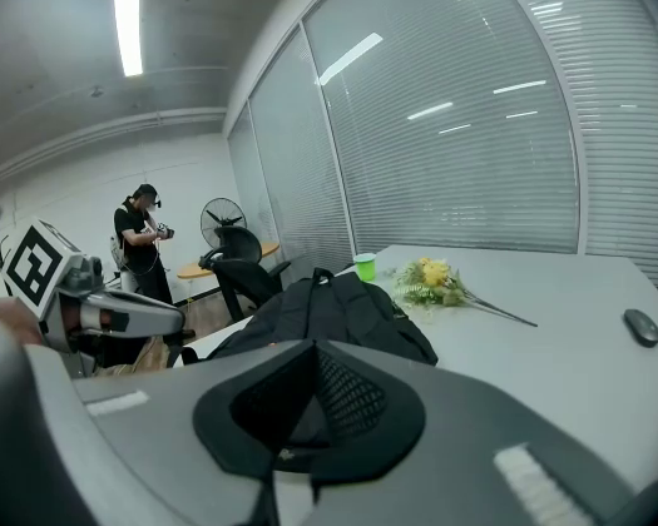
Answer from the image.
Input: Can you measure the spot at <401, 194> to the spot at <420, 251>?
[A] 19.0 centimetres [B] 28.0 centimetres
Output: B
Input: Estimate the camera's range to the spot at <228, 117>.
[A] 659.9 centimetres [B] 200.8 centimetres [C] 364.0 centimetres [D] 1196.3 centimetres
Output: B
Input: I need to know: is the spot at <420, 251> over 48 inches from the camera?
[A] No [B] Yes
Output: A
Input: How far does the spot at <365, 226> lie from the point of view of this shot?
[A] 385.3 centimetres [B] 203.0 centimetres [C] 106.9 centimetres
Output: C
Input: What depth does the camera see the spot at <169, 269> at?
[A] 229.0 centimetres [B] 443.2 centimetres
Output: A
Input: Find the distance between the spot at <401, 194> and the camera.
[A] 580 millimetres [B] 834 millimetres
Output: B
